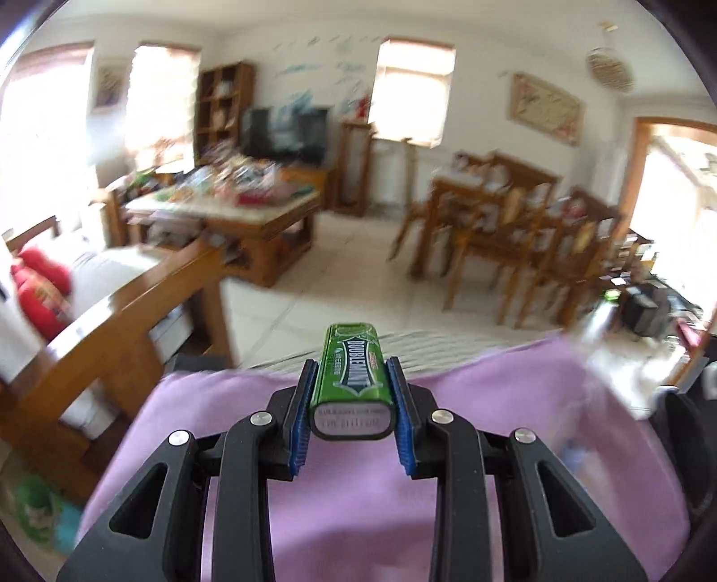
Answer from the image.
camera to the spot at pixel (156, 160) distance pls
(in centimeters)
255.1 cm
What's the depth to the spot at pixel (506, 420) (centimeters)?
17.8 cm
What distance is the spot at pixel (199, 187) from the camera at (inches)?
72.7 in
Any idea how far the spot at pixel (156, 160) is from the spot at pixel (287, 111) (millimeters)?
1812 mm
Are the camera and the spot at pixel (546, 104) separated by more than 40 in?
yes
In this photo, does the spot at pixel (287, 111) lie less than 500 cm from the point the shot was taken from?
yes
